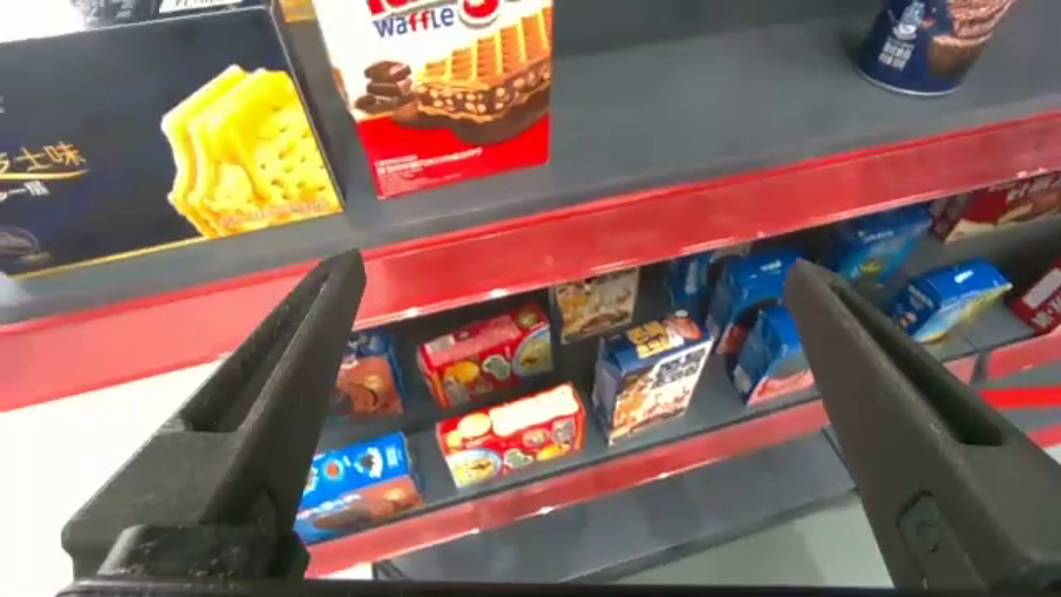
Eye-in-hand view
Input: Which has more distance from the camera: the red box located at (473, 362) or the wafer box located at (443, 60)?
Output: red box
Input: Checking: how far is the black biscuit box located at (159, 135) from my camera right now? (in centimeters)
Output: 22.7
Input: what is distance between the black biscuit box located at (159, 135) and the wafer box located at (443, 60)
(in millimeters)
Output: 123
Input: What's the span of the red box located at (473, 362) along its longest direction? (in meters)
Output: 0.146
